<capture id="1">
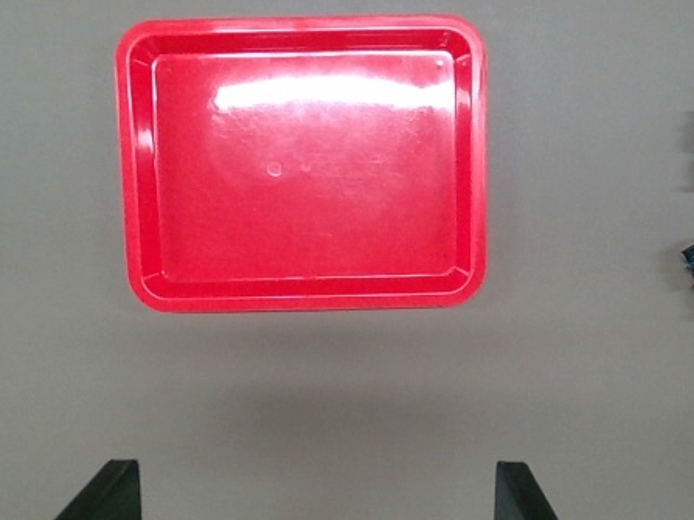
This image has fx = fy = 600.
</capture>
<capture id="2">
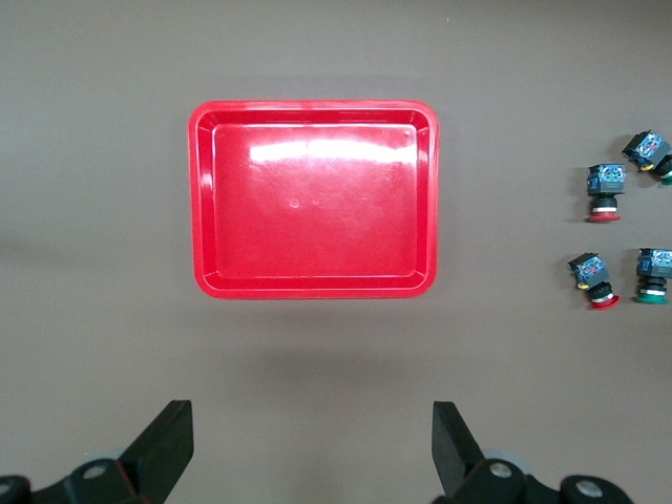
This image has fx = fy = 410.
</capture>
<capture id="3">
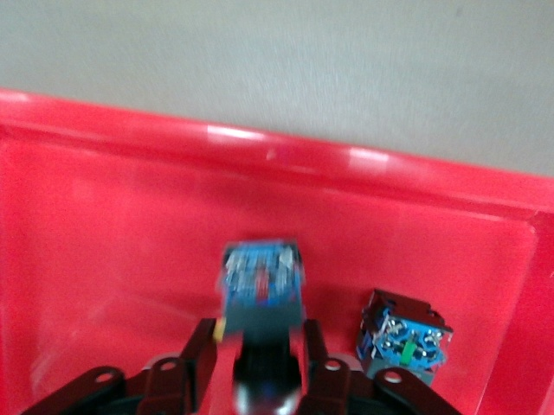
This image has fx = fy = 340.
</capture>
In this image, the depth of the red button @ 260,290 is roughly 14.7 cm.
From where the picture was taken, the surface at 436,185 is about 15.7 cm away.
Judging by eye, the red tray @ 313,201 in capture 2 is 58.4 cm from the camera.
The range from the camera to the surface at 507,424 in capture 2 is 63.6 cm.
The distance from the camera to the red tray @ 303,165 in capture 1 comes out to 58.4 cm.
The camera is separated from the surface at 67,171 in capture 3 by 17.6 cm.
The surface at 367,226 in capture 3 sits 17.7 cm from the camera.
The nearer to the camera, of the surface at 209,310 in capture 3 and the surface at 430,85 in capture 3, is the surface at 430,85 in capture 3.
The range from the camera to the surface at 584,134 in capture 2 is 57.6 cm.
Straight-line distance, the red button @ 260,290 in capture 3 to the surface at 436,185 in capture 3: 9.5 cm.
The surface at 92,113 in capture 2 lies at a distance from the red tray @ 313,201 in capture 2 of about 33.1 cm.
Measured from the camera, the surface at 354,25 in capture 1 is 54.5 cm away.
